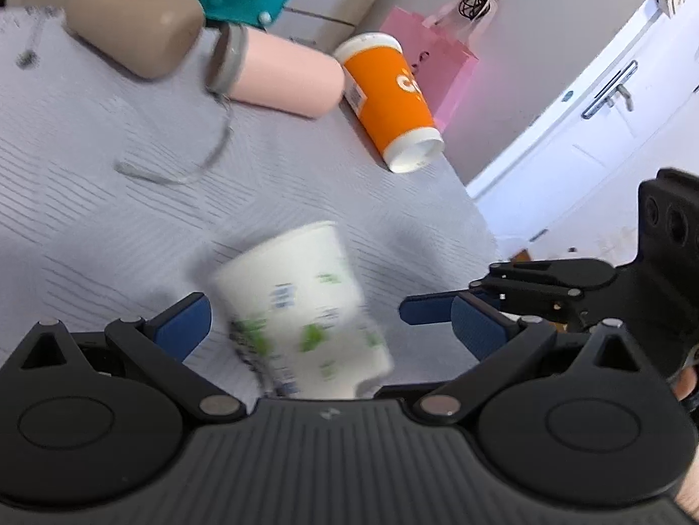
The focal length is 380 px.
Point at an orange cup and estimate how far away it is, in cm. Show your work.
Location: (383, 93)
Endpoints: (357, 116), (419, 88)
Size in pixels = √((419 - 357)² + (116 - 88)²) = 68 px
True size ≈ 6.8 cm
Depth = focal length × true size / size in pixels = 380 × 6.8 / 68 = 38.0 cm
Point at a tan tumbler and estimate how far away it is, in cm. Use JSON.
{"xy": [127, 11], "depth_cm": 21.5}
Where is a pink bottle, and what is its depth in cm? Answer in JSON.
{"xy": [253, 66], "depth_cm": 27.0}
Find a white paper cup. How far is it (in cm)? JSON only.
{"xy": [293, 296], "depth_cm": 16.0}
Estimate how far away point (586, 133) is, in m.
0.876
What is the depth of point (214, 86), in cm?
27.6
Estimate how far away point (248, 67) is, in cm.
26.7
